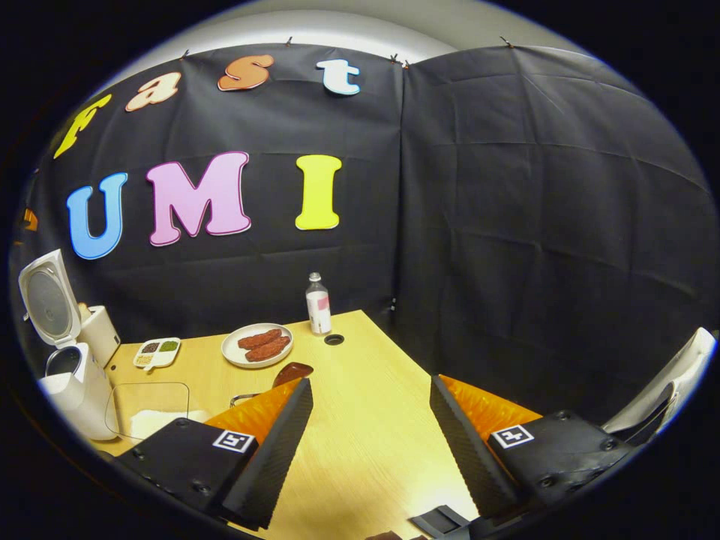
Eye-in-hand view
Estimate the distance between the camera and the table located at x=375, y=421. 34.0 centimeters
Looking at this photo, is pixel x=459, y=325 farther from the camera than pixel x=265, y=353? Yep
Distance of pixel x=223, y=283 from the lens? 72.3 centimeters
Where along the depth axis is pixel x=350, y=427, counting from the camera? 32.5 centimeters
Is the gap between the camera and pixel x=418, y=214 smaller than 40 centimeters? Nope
